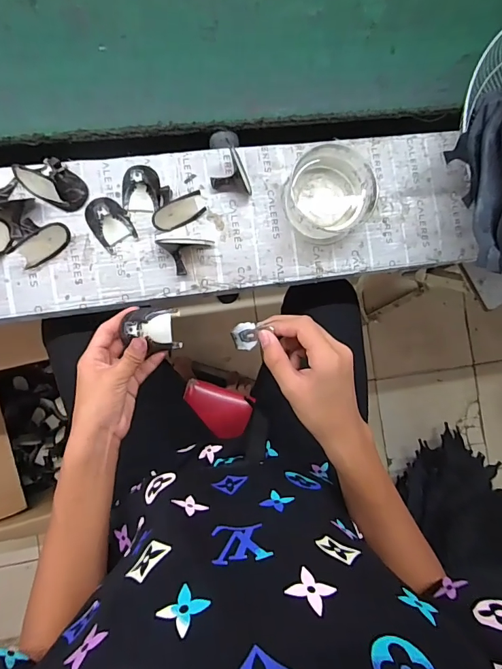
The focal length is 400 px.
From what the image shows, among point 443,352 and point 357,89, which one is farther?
point 443,352

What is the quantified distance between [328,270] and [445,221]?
198mm

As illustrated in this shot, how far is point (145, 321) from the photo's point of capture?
0.456 metres

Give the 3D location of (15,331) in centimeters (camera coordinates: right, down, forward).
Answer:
(-71.7, -0.9, 122.1)

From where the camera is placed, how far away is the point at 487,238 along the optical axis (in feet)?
1.743

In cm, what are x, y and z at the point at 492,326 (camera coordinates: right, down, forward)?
(87.6, -2.8, 146.0)

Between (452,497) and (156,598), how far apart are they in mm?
1343

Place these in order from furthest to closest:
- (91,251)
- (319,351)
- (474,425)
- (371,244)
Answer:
(474,425) > (371,244) > (91,251) > (319,351)

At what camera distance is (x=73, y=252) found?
20.92 inches

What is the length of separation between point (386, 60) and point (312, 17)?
0.130m

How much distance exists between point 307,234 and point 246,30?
1.035ft

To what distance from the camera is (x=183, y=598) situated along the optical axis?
9.78 inches

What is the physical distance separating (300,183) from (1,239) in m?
0.402

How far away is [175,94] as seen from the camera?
0.575 metres

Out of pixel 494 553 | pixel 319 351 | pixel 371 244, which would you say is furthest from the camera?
pixel 494 553

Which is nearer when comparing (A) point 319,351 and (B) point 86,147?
(A) point 319,351

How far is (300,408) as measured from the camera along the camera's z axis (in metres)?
0.381

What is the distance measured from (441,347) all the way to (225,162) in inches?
48.16

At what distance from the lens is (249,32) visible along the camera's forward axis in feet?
1.935

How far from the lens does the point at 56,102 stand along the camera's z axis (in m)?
0.558

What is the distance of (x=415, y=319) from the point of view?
1.460m

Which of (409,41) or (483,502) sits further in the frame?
(483,502)

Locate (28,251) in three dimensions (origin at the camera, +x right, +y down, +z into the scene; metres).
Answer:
(-0.277, -0.104, 0.500)
